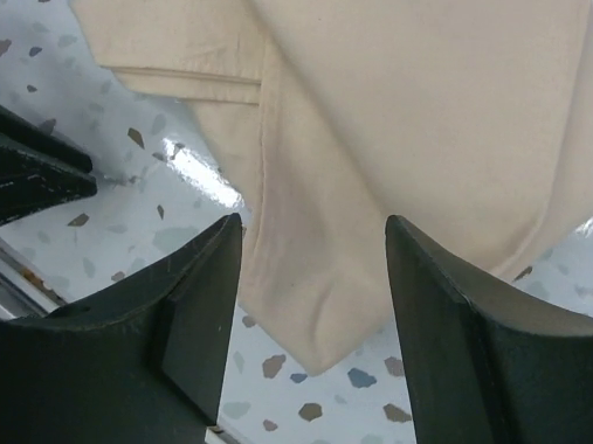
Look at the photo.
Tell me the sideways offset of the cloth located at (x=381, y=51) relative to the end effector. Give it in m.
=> Right: 0.032 m
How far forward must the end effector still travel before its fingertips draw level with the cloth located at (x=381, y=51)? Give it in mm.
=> 103 mm
